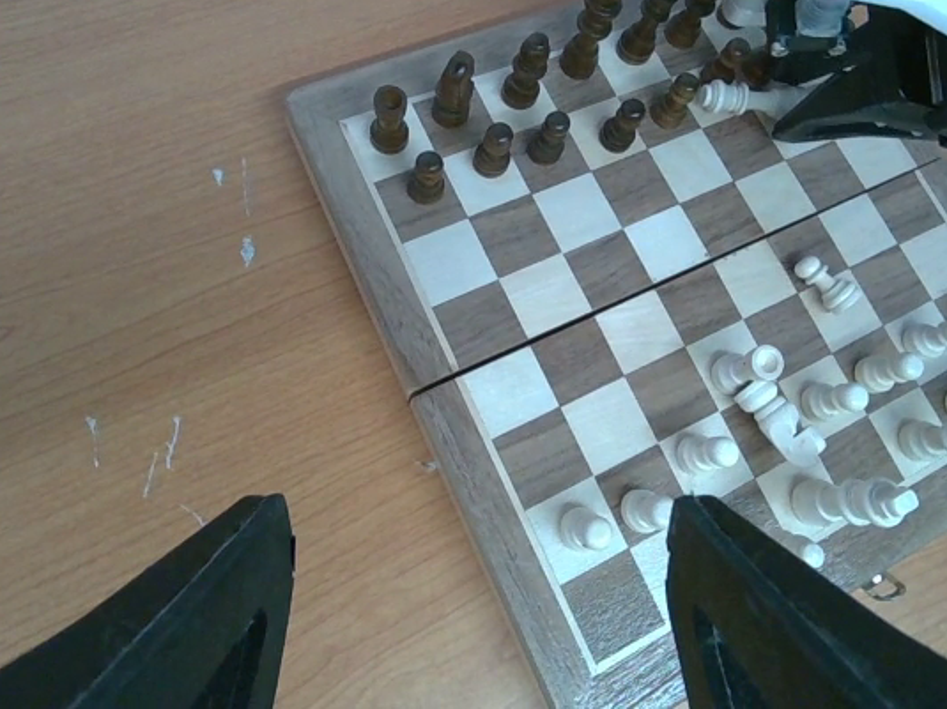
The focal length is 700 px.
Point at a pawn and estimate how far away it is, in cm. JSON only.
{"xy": [669, 106], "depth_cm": 31.1}
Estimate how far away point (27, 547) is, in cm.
25.8
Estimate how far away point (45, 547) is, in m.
0.259
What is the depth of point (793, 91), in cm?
33.2
